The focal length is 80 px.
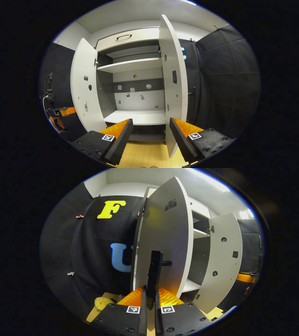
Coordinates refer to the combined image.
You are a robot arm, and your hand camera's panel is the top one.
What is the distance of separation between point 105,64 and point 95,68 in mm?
142

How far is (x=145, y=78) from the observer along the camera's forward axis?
657 millimetres

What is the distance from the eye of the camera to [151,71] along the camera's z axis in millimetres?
652

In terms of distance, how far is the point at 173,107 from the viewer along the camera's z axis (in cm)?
20.9

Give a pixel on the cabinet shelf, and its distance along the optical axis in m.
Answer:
(137, 116), 0.515 m

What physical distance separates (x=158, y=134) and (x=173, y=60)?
577mm

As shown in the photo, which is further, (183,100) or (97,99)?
(97,99)

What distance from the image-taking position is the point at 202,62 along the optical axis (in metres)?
0.776

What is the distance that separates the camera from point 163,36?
0.728ft

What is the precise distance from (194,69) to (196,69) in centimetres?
4.1

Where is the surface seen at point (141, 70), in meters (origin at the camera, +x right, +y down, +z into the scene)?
(-0.075, -0.155, 0.654)

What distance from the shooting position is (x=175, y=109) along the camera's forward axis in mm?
187

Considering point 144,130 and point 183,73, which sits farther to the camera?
point 144,130

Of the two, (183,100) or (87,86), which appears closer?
(183,100)

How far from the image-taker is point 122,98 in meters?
0.671

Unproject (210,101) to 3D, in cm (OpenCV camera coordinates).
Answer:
(73.2, 21.2, 65.9)

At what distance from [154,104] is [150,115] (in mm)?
163

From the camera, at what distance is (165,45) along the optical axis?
23.0cm
